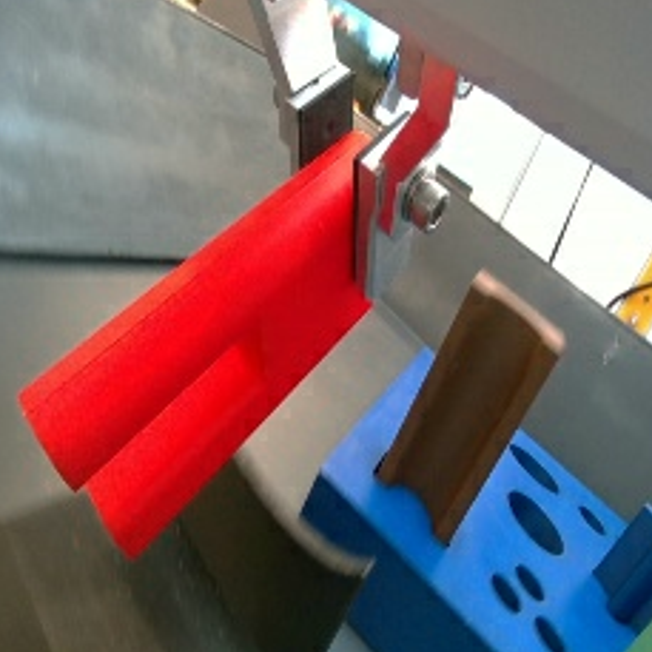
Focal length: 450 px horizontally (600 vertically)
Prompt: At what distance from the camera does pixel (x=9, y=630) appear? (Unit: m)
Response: ~0.147 m

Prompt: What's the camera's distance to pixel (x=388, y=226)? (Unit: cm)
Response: ~12.8 cm

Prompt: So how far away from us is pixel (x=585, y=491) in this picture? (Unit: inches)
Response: ~15.1 in

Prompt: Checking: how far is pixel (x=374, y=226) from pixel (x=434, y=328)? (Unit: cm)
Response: ~47.4 cm

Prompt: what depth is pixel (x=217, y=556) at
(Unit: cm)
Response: ~21.1 cm

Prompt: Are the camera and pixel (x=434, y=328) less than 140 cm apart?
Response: Yes

